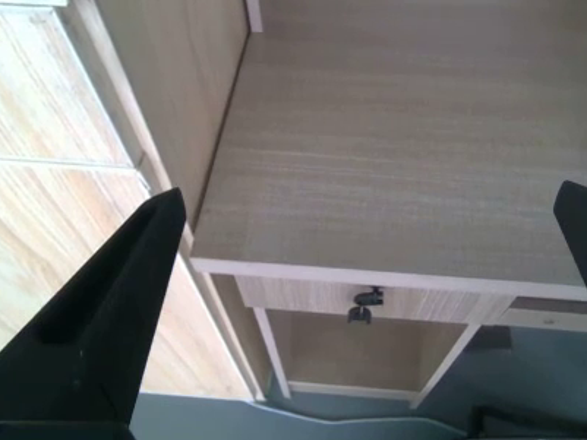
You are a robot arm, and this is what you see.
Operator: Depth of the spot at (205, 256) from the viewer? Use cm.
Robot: 44.1 centimeters
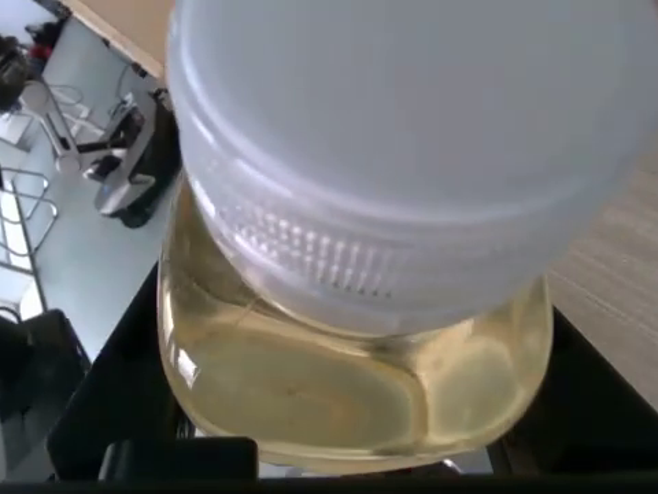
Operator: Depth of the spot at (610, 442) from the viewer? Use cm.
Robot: 7.1 centimeters
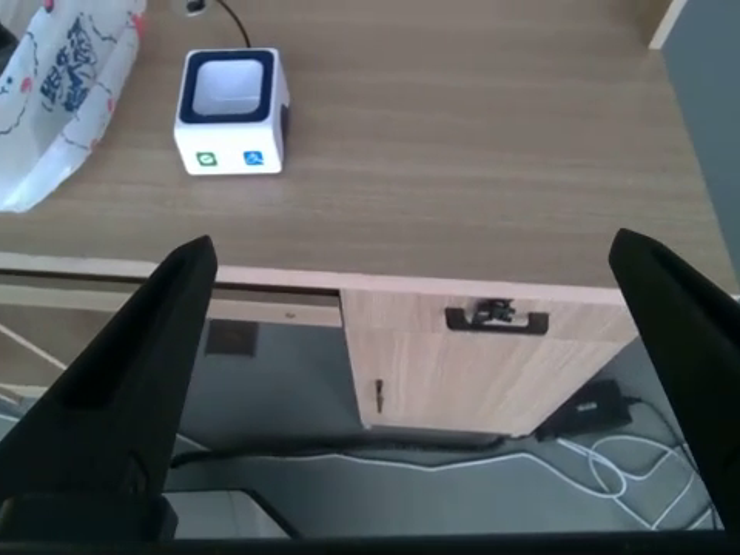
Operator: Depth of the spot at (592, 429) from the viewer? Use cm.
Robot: 106.7 centimeters
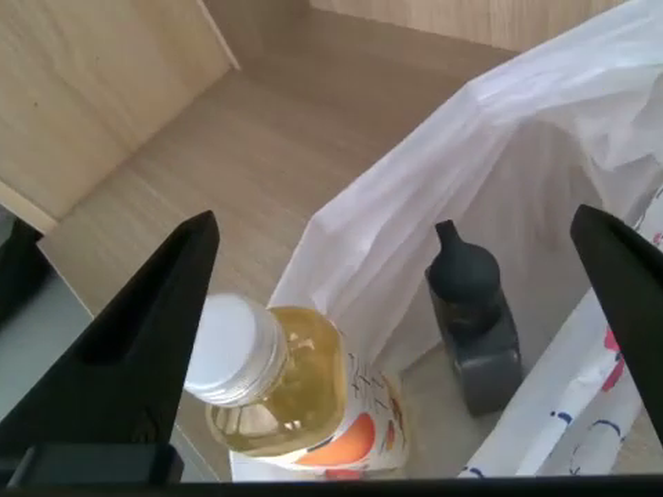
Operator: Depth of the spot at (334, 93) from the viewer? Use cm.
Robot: 53.2 centimeters
